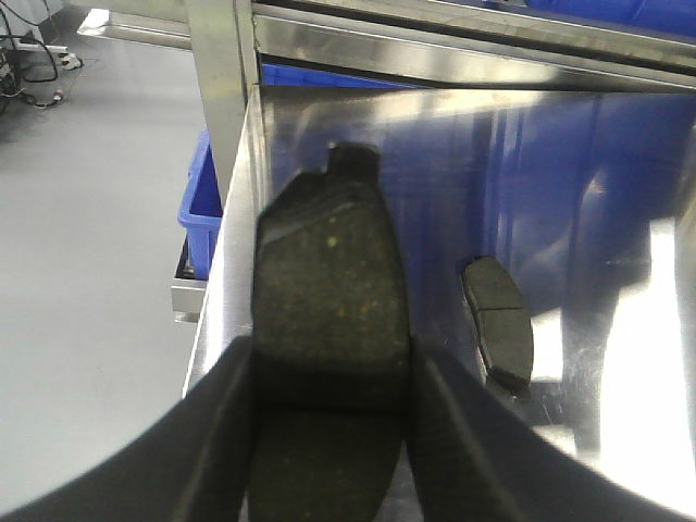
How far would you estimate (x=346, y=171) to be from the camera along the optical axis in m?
0.106

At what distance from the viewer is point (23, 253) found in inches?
54.73

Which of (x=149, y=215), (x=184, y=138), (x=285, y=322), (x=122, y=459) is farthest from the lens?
(x=184, y=138)

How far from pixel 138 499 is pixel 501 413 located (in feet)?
0.177

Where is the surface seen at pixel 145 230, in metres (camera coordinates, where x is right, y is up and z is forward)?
(-0.509, 0.017, 1.467)

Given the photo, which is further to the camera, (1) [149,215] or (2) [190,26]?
(1) [149,215]

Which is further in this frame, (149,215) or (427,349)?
(149,215)

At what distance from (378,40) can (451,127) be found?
4.44 inches

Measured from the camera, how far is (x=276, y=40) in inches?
21.52

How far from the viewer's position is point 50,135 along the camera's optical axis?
1.737 m

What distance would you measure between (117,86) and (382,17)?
165.3cm

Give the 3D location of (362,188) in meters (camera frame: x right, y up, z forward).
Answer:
(0.006, 0.009, 0.104)

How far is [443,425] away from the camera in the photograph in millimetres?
86

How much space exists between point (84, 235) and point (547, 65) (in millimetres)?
1267

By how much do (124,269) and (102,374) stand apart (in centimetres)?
30.1

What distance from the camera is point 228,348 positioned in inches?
4.36

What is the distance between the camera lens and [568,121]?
0.549 meters

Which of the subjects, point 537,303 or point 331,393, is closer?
point 331,393

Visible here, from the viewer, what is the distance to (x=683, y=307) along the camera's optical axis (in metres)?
0.386

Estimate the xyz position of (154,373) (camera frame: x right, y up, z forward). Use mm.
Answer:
(-384, -299, 1170)

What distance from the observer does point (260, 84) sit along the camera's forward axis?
0.586 metres

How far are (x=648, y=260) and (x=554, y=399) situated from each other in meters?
0.163

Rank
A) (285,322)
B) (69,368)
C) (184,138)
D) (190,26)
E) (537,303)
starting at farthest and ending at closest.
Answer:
1. (184,138)
2. (69,368)
3. (190,26)
4. (537,303)
5. (285,322)
